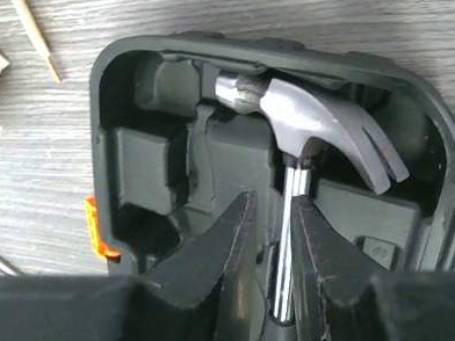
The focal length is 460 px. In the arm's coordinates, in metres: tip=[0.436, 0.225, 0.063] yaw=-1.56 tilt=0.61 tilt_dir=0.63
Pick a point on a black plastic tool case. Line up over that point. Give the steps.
Black plastic tool case: pixel (175, 156)
Spot straight below the gripper: (292, 180)
Error right in the picture ~ -0.056 m
Error up in the picture ~ -0.003 m
Picture right, in the arm's axes = (cos(yaw), sin(yaw)) = (cos(-1.56), sin(-1.56)) = (0.011, -1.000)
Picture up, in the arm's axes = (-sin(yaw), cos(yaw)) = (1.000, 0.011)
Move = error right * picture right + error up * picture up = -0.056 * (0.011, -1.000) + (-0.003) * (1.000, 0.011) = (-0.004, 0.056) m
Goal = tip + move = (0.436, 0.225) + (-0.004, 0.056) = (0.432, 0.281) m
Distance to move = sqrt((-0.004)**2 + 0.056**2) = 0.056 m
Lined up to begin with (within 0.02 m)? 0.056 >= 0.02, so no
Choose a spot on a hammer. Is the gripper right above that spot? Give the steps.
Hammer: pixel (310, 117)
Spot straight below the gripper: (292, 180)
Error right in the picture ~ 0.008 m
Error up in the picture ~ 0.026 m
Picture right, in the arm's axes = (cos(yaw), sin(yaw)) = (cos(-1.56), sin(-1.56)) = (0.011, -1.000)
Picture up, in the arm's axes = (-sin(yaw), cos(yaw)) = (1.000, 0.011)
Move = error right * picture right + error up * picture up = 0.008 * (0.011, -1.000) + 0.026 * (1.000, 0.011) = (0.026, -0.008) m
Goal = tip + move = (0.436, 0.225) + (0.026, -0.008) = (0.462, 0.217) m
Distance to move = sqrt(0.026**2 + (-0.008)**2) = 0.027 m
Lined up (within 0.02 m)? 0.027 >= 0.02, so no
